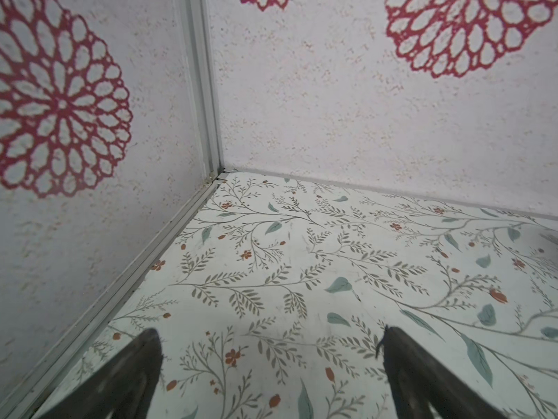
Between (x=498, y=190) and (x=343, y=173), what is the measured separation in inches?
10.40

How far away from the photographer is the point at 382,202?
1.300ft

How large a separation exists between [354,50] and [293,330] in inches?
14.83

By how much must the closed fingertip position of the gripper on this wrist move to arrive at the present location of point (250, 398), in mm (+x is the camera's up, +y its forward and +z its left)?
(-90, 93, 20)

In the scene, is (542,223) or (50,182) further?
(542,223)

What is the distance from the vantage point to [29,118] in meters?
0.205

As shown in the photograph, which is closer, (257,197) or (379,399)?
(379,399)

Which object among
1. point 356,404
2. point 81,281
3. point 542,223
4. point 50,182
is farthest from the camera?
point 542,223

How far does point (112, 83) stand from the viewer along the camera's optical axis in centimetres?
27.6

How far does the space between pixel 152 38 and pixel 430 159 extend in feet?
1.556

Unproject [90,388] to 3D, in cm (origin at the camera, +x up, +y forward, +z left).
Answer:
(-4.7, 6.5, 5.3)

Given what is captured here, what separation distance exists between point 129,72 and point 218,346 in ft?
1.055

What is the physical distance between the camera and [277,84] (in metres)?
0.411

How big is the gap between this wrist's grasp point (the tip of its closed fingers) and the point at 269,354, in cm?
13.8

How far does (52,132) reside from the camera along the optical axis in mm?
225

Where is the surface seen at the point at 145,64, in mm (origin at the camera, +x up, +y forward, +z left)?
(186, 318, 182)

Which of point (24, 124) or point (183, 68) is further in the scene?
point (183, 68)

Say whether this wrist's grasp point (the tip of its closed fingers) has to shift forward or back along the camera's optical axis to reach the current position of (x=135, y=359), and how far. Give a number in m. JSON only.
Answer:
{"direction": "back", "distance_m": 0.018}

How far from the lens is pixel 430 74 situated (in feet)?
1.163

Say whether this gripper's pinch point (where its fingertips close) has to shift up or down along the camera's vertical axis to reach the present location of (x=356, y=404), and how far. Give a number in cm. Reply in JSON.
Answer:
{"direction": "down", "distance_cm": 9.3}

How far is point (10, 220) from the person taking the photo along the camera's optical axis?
0.204 metres

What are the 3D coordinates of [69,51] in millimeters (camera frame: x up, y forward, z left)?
(147, 228, 207)

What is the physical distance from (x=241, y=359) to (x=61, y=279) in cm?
21.5

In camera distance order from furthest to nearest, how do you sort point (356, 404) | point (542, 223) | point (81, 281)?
1. point (542, 223)
2. point (81, 281)
3. point (356, 404)

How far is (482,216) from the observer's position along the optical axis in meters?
0.373

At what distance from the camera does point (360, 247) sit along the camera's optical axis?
12.45 inches

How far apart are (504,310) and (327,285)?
184 millimetres
